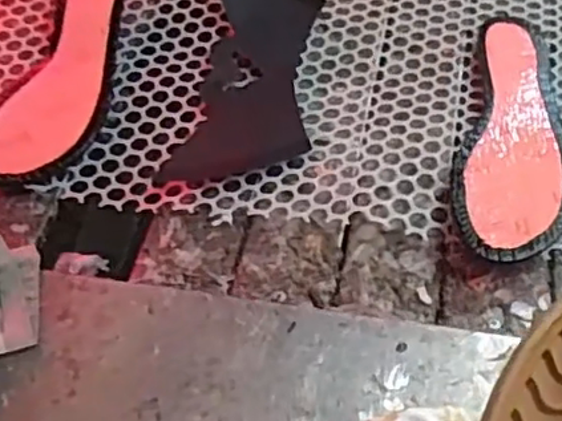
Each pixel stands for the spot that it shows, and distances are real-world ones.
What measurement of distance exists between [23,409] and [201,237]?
15.2 centimetres

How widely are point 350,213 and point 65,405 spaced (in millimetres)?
206

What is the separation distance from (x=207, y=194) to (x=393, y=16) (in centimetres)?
22.4

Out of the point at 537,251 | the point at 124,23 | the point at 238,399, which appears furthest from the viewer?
the point at 124,23

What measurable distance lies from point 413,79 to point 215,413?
0.299 meters

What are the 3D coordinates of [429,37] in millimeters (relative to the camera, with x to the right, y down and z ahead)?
(118, -137, 593)

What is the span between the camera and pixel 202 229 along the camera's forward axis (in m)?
0.502

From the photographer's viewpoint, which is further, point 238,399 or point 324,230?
point 324,230

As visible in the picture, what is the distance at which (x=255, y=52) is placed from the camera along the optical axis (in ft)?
1.942

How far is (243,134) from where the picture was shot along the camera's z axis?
54.6 cm

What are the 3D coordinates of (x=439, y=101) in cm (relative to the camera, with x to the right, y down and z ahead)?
(11.6, -8.0, 54.9)

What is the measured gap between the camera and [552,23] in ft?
1.944

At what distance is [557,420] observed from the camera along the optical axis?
0.248 m

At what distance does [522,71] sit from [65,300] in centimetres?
35.1

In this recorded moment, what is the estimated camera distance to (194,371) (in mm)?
413

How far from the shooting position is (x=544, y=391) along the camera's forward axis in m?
0.248

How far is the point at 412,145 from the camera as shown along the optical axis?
0.520 metres

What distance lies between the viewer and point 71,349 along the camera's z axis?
1.399 feet

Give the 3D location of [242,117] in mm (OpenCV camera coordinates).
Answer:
(-28, -68, 559)

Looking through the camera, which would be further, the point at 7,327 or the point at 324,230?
the point at 324,230

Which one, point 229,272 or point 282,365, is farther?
point 229,272

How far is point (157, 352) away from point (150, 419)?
3.8cm

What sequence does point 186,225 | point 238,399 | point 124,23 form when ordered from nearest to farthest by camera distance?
point 238,399, point 186,225, point 124,23
